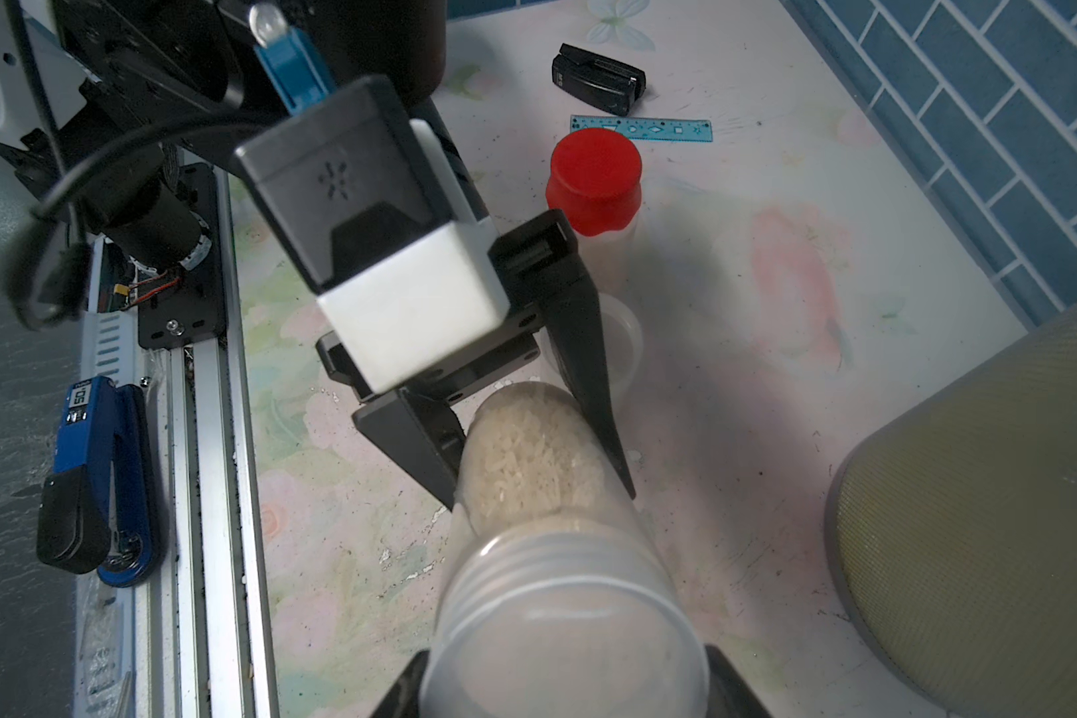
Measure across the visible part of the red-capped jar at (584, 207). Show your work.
Real size ≈ 6.8 cm
Endpoints: (546, 202), (636, 215)
Apparent size = √((636 - 546)² + (215 - 202)²) = 91 px
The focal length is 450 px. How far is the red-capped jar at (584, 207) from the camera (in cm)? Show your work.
Distance = focal length · real size / apparent size = 450 · 6.8 / 91 = 33.6 cm
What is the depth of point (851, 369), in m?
0.422
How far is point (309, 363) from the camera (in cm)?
40.8
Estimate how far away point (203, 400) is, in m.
0.395
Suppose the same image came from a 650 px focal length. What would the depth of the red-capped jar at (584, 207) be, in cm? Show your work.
Distance = focal length · real size / apparent size = 650 · 6.8 / 91 = 48.6 cm
